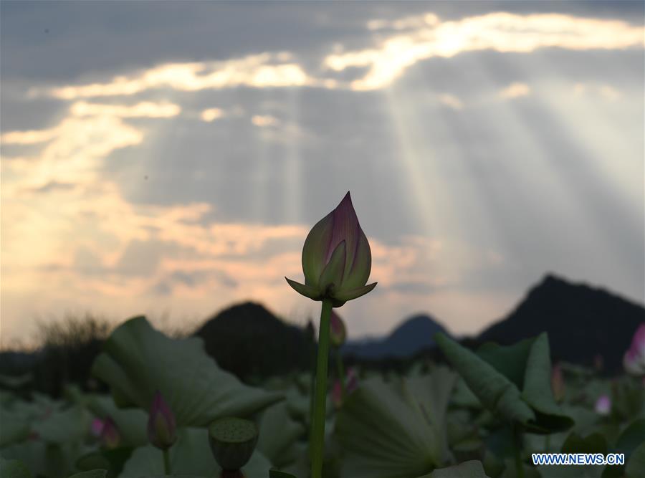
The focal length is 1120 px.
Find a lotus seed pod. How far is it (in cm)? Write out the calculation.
Location: (232, 442)
Edge pixels: (228, 476), (235, 417)
Span in pixels = √((235 - 228)² + (476 - 417)²) = 59 px
Physical span ≈ 8.0 cm
Distance = focal length · physical span / span in pixels = 1120 · 8.0 / 59 = 151.9 cm
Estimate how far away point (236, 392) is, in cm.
202.8
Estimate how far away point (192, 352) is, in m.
2.056
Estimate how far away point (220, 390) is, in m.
2.021
